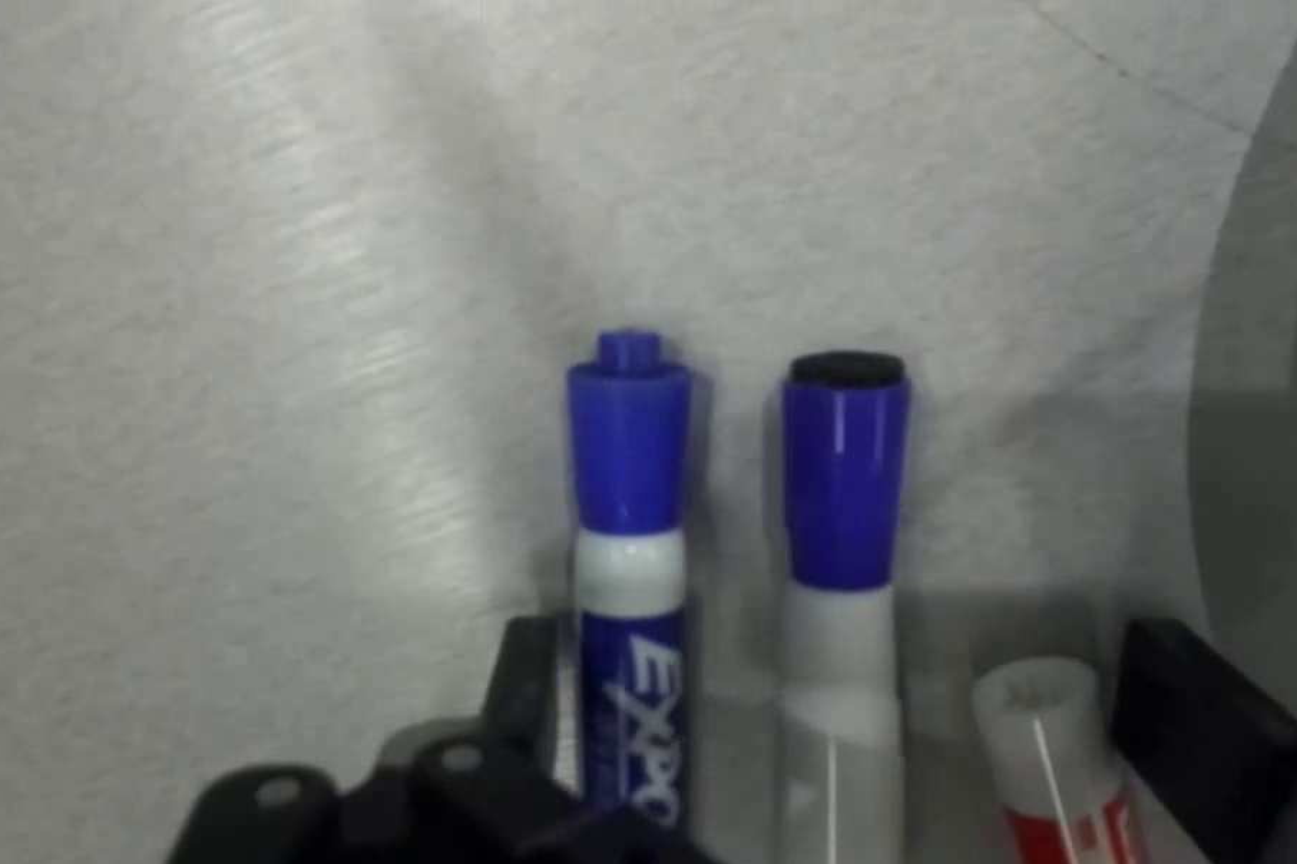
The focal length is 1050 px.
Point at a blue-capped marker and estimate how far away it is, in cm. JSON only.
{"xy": [844, 487], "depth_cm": 14.8}
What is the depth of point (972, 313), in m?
0.155
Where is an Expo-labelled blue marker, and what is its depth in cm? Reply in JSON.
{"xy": [629, 460], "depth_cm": 14.8}
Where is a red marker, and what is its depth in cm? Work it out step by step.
Pixel: (1064, 790)
Opposite edges: (999, 804), (1124, 766)
Size in the image = sqrt((1124 - 999)^2 + (804 - 766)^2) = 131 px
Physical size: about 1.9 cm
Depth = focal length * physical size / size in the image = 1050 * 1.9 / 131 = 15.2 cm
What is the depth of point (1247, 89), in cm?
14.4
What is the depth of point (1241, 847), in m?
0.130
